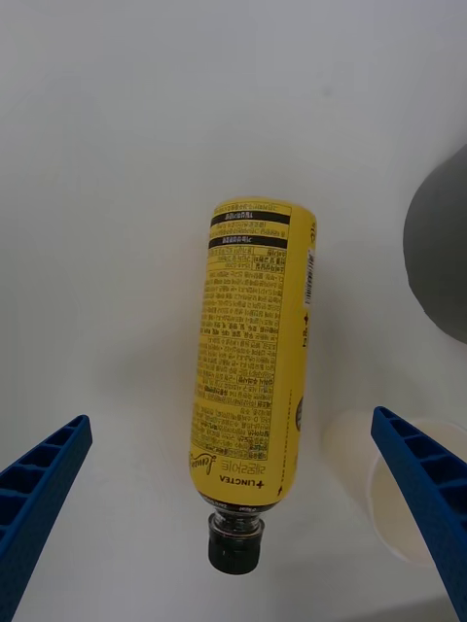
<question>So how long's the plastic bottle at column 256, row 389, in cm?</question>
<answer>20.3 cm</answer>
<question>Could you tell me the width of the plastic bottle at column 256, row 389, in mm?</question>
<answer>60 mm</answer>
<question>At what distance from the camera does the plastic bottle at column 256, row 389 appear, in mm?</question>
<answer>195 mm</answer>
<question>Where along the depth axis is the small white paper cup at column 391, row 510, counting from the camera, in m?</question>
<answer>0.190 m</answer>
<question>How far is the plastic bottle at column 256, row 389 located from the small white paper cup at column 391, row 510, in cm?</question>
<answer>9.1 cm</answer>
